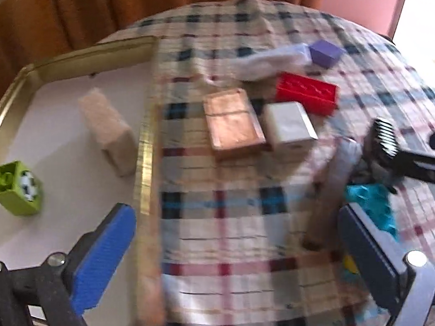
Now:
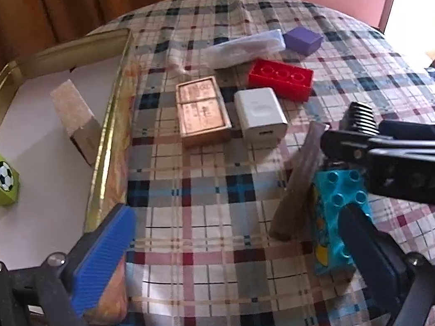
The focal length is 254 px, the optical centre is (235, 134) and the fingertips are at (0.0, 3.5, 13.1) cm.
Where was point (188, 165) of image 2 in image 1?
[220, 177]
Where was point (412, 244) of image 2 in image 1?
[428, 252]
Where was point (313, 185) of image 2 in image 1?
[342, 198]
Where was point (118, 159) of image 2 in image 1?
[155, 172]
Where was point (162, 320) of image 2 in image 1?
out of view
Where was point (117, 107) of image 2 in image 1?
[152, 119]
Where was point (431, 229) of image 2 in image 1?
out of view
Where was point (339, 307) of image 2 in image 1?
[364, 311]
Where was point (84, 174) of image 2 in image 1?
[114, 184]
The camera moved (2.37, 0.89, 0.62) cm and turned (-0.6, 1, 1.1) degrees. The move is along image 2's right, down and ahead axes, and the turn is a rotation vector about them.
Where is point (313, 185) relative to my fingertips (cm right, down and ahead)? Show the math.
Match in image 1: (342, 198)
Lens distortion: too large to triangulate
Estimated depth ≈ 16.6 cm
Right of the camera ≈ 5.3 cm
Down from the camera ≈ 3.5 cm
From the fingertips = (right, down, depth) - fingertips = (5.3, 3.5, 16.6) - (0.0, 3.5, 13.1) = (5.3, 0.0, 3.5) cm
Between the fingers? no
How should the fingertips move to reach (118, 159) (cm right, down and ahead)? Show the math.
Match in image 1: (155, 172)
Lens distortion: too large to triangulate
Estimated depth ≈ 17.4 cm
Right of the camera ≈ -8.7 cm
Down from the camera ≈ 1.9 cm
From the fingertips = (right, down, depth) - fingertips = (-8.7, 1.9, 17.4) - (0.0, 3.5, 13.1) = (-8.7, -1.6, 4.3) cm
Between the fingers? no
